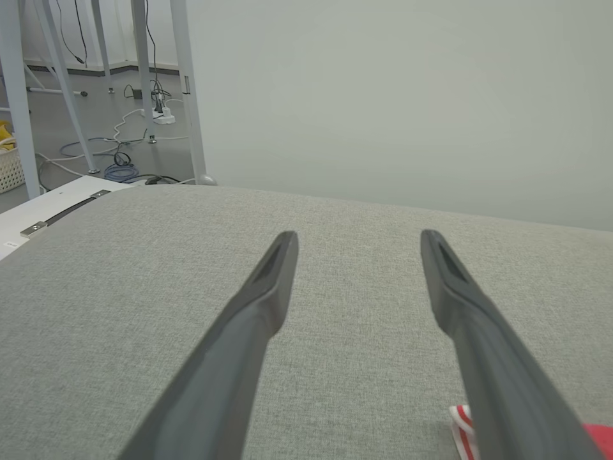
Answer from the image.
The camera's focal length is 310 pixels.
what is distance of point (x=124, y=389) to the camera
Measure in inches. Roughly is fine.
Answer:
9 in.
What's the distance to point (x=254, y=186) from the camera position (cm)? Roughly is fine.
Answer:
75 cm.
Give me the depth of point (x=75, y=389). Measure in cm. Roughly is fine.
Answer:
22 cm.
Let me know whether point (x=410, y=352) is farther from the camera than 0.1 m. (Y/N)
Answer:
Y.
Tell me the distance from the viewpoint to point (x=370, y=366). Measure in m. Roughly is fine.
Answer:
0.23 m.
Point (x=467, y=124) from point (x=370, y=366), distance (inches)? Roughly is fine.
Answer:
21 in.
